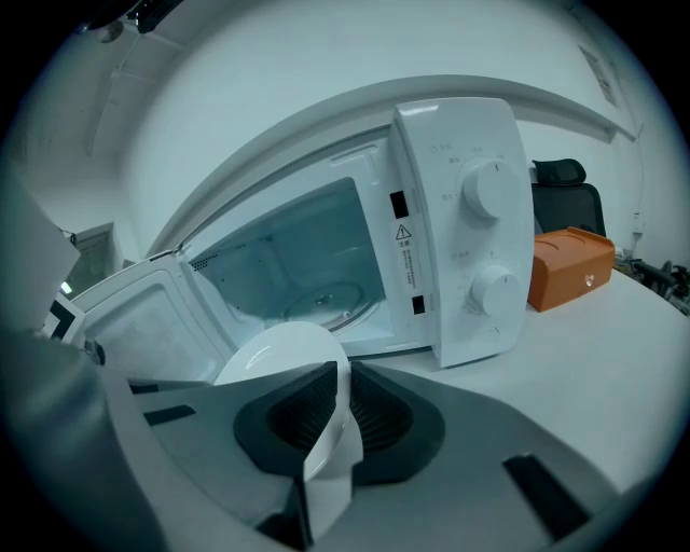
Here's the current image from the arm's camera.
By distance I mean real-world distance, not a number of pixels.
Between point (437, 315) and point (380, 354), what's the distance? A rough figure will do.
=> about 12 cm
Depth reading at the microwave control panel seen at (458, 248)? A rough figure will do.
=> about 10 cm
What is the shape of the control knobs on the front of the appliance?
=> Round
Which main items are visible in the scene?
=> Microwave, plate, gripper, orange box, chair, table
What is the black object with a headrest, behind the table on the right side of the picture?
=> An office chair
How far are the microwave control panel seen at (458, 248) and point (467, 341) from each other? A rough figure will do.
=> about 10 cm
